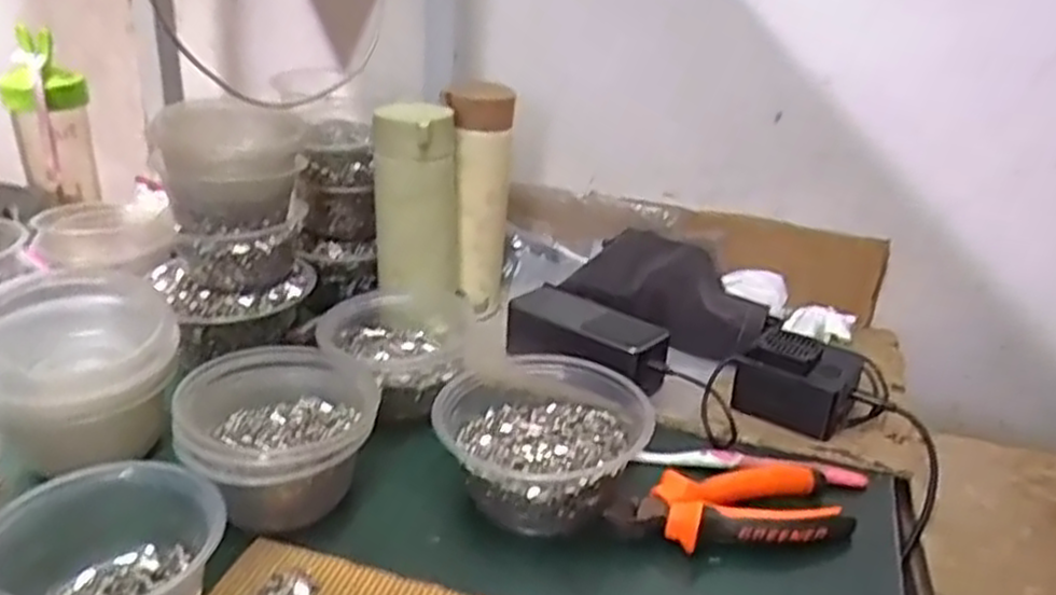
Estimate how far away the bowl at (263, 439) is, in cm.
49.9
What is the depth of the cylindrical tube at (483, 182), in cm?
71.2
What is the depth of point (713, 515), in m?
0.495
